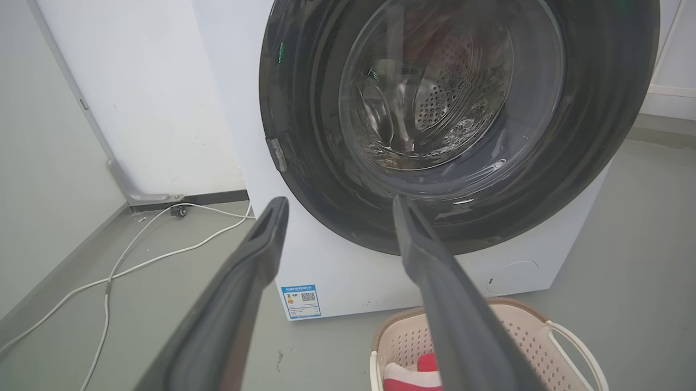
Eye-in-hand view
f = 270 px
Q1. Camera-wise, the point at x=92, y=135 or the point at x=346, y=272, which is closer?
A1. The point at x=346, y=272.

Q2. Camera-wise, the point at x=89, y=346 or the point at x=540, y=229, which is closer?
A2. The point at x=540, y=229.

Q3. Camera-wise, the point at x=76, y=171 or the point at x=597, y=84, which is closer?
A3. The point at x=597, y=84.

